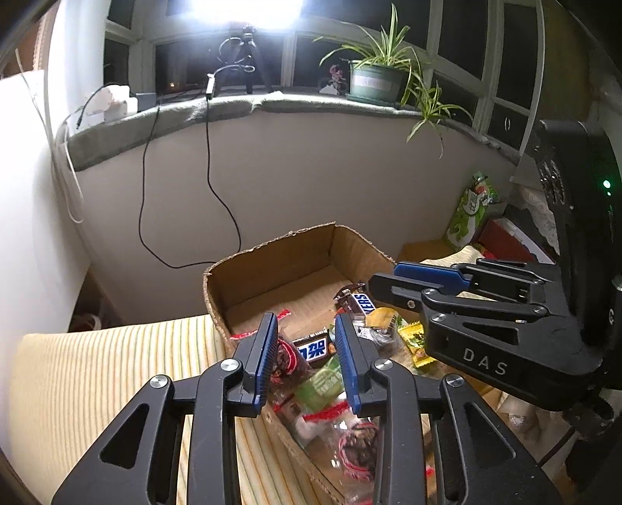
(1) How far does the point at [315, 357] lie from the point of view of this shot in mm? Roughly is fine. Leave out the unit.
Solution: 196
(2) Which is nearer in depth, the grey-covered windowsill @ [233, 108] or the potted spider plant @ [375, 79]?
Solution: grey-covered windowsill
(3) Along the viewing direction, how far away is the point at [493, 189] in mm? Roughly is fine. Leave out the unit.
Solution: 620
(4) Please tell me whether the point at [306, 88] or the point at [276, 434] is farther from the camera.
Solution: point at [306, 88]
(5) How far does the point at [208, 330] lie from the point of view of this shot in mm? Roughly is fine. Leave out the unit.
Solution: 227
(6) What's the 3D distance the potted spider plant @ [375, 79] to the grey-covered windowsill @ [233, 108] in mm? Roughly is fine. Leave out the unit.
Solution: 346
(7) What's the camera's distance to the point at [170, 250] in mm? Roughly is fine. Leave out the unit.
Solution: 491
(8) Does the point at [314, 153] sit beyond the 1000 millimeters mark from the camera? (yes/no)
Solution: no
